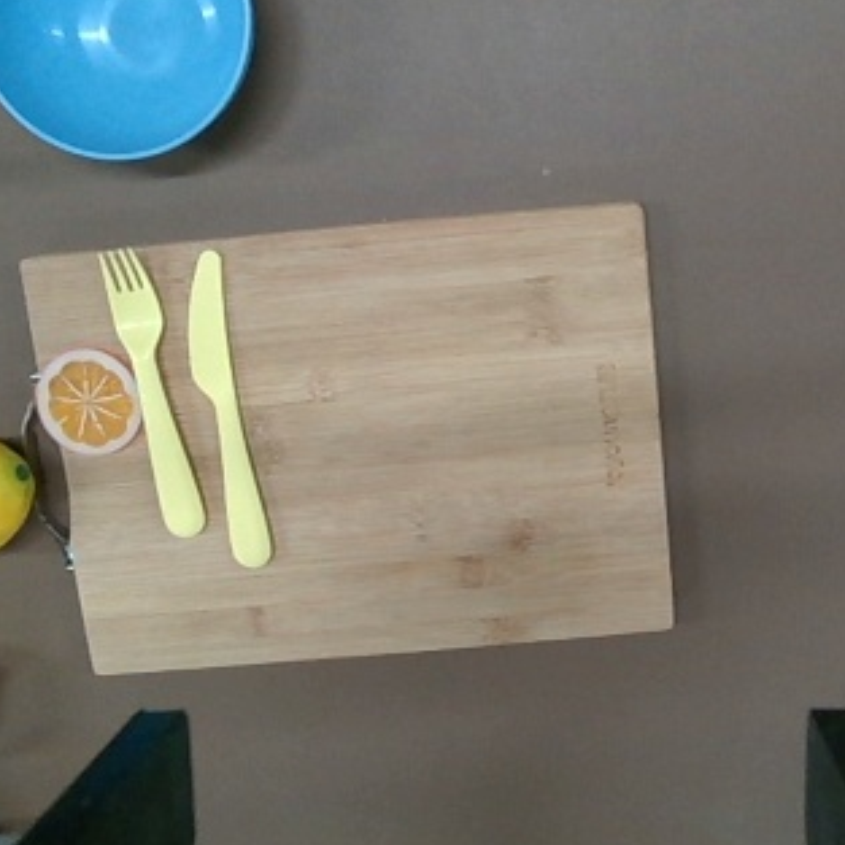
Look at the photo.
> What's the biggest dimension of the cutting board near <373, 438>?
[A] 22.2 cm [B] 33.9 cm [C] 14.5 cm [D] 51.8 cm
[B]
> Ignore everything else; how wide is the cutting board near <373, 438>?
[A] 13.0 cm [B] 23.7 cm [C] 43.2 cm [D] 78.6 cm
[B]
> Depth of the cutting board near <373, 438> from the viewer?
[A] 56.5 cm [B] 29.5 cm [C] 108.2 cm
[A]
